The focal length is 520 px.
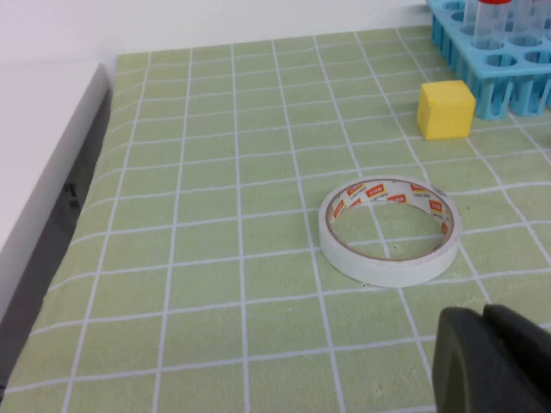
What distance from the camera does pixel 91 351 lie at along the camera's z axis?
1.047ft

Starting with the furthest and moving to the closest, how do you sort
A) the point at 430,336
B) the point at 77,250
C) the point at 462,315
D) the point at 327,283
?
the point at 77,250, the point at 327,283, the point at 430,336, the point at 462,315

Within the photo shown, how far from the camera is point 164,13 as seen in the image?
25.79 inches

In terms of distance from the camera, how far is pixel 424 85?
1.545 feet

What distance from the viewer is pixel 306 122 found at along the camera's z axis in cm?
51.5

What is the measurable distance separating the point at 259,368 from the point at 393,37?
498 mm

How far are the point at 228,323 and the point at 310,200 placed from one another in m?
0.132

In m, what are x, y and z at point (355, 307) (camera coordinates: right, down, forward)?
(0.049, 0.060, 0.329)

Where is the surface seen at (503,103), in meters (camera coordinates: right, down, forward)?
(0.205, -0.099, 0.481)

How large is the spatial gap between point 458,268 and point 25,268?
338 mm

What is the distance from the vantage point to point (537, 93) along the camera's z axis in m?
0.476

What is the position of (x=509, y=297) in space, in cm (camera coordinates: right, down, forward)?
(14.3, 5.3, 32.7)

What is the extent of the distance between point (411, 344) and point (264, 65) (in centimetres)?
41.9

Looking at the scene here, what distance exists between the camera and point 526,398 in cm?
7.8

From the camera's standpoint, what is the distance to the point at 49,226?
527 mm

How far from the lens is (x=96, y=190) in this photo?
45.0 centimetres

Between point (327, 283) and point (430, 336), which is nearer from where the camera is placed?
point (430, 336)

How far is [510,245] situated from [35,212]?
378 mm

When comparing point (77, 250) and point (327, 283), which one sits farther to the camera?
point (77, 250)

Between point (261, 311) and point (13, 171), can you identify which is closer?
point (261, 311)

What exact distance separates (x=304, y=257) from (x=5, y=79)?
1.596 feet

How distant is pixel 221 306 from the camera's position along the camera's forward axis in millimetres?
339

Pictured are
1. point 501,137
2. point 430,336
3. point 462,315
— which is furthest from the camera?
point 501,137
